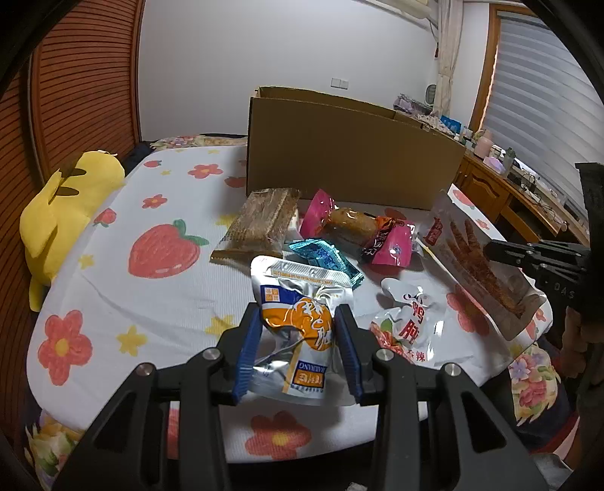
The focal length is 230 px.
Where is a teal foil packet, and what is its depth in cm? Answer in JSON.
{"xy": [319, 253], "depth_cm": 19.5}
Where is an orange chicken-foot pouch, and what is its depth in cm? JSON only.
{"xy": [298, 362], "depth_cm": 9.6}
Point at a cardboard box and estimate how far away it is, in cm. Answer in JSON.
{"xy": [365, 152], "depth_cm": 24.9}
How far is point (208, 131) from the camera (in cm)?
181.8
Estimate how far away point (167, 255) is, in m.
0.188
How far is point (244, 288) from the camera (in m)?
0.177
